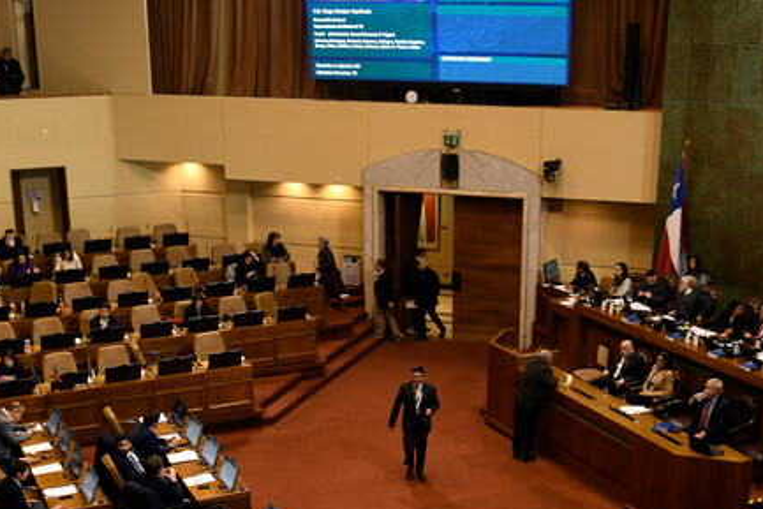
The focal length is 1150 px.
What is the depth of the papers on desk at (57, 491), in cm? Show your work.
Edge pixels: (43, 494), (77, 489)
Actual size ≈ 31.7 cm
Apparent size = sqrt((77 - 43)^2 + (494 - 489)^2) = 34 px
Distance from the camera = focal length * actual size / apparent size = 1150 * 31.7 / 34 = 1072.2 cm
